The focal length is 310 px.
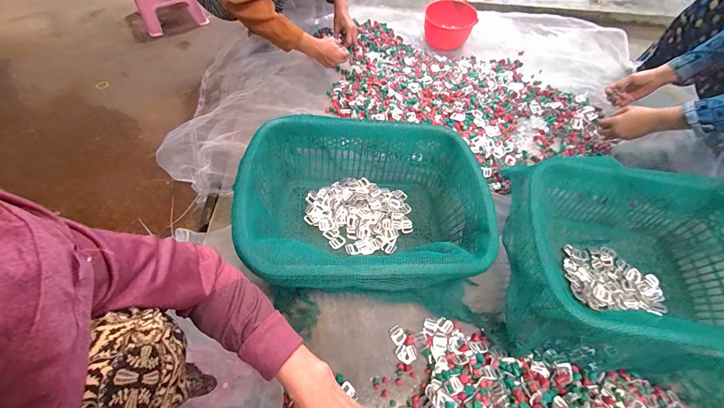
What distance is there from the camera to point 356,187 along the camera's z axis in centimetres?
75.4

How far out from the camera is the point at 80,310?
0.171 metres

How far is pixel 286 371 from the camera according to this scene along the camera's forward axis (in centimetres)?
33.1

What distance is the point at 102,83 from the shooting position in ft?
3.595

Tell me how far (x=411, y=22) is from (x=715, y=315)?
50.00 inches

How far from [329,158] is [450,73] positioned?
55.9 cm

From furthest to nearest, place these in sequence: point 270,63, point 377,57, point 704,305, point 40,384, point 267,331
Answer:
1. point 377,57
2. point 270,63
3. point 704,305
4. point 267,331
5. point 40,384

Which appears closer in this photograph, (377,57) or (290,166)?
(290,166)

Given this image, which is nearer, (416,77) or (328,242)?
(328,242)

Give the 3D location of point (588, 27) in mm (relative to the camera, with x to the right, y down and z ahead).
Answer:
(916, -714, 1255)

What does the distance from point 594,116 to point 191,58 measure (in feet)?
4.888

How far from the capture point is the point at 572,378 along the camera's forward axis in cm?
56.3

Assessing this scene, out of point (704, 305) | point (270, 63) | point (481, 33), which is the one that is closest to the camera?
point (704, 305)

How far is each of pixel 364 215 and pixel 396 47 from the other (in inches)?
29.86

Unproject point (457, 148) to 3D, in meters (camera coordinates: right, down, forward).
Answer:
(0.212, -0.124, 0.690)

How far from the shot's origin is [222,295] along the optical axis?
1.133 feet

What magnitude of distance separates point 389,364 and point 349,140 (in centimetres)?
46.2

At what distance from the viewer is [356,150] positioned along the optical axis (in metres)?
0.711

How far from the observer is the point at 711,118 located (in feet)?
2.168

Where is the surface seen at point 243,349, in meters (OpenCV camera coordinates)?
(-0.129, 0.158, 0.338)

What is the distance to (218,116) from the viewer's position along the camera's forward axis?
84.0cm

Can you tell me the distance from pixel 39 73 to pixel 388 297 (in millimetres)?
1488

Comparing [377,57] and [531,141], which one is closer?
[531,141]
